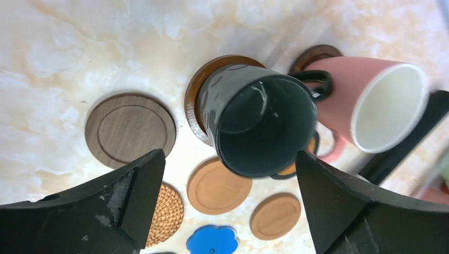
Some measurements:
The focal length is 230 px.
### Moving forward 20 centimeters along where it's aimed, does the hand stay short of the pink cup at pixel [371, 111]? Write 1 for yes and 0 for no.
0

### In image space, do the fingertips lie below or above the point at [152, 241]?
Above

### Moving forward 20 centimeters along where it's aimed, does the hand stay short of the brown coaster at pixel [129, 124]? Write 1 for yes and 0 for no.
0

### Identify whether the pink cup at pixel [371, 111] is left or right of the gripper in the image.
Right

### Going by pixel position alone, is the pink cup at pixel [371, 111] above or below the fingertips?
Above

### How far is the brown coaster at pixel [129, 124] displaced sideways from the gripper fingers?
Left by 10.2 centimeters

